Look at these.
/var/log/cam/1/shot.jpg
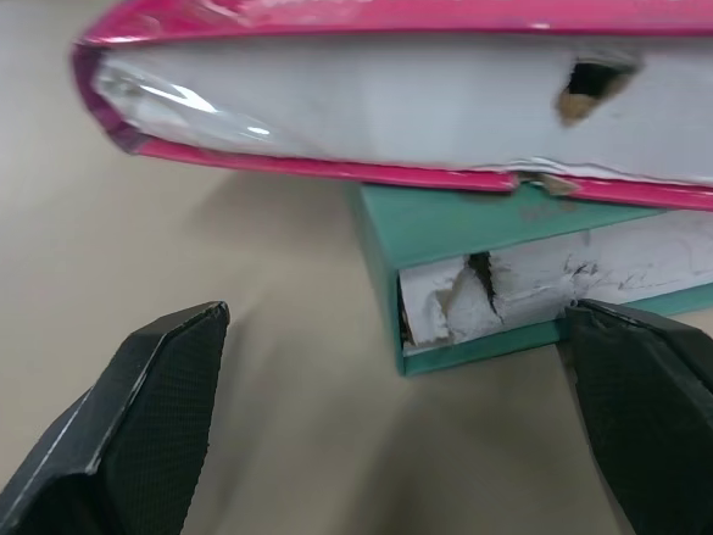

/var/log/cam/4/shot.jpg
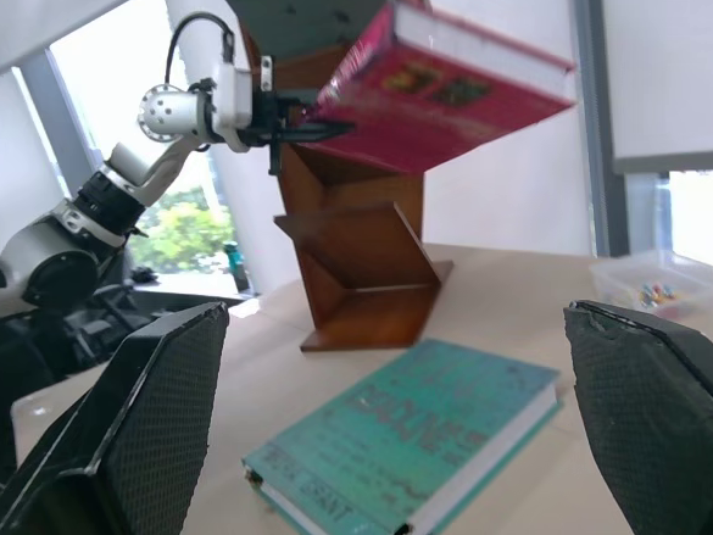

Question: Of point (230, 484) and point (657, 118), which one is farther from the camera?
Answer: Point (657, 118).

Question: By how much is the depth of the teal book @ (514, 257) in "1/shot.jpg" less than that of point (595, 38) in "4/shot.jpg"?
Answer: 74.4 cm.

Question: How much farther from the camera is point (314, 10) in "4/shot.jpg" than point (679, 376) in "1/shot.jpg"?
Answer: 39.2 cm.

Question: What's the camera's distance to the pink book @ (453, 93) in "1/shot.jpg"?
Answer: 7.9 cm.

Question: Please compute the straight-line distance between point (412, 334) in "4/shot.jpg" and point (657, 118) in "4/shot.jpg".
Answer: 59.0 cm.

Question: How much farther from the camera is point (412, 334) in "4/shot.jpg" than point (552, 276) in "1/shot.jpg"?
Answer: 51.4 cm.

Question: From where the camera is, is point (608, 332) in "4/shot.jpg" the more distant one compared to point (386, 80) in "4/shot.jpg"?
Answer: No.

